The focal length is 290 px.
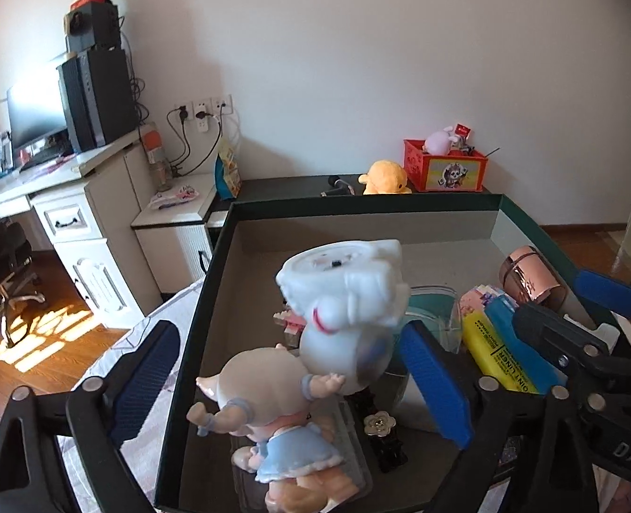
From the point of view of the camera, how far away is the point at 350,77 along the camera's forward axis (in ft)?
3.309

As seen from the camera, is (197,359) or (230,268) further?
(230,268)

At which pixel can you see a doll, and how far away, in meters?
(267, 408), 0.094 meters

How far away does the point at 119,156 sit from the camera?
0.818 metres

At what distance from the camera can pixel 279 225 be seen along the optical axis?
25.7 cm

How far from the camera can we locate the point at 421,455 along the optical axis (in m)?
0.125

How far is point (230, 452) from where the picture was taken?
0.125 m

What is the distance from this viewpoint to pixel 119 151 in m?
0.831

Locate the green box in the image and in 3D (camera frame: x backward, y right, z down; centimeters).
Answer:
(389, 205), at (-25.8, 6.8, -4.6)

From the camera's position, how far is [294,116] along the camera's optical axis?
1.091 metres

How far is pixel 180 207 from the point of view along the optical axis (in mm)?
954

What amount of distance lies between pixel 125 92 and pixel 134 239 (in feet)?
1.978

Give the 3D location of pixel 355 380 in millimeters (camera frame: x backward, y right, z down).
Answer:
(-114, 18, 52)

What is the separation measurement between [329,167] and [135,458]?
1.242 metres

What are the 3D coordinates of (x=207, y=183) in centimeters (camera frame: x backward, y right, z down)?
(-107.8, -42.9, -29.0)

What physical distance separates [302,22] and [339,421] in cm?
122.9

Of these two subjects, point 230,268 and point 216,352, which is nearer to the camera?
point 216,352

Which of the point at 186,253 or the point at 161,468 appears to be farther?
the point at 186,253

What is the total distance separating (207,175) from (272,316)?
1099 millimetres
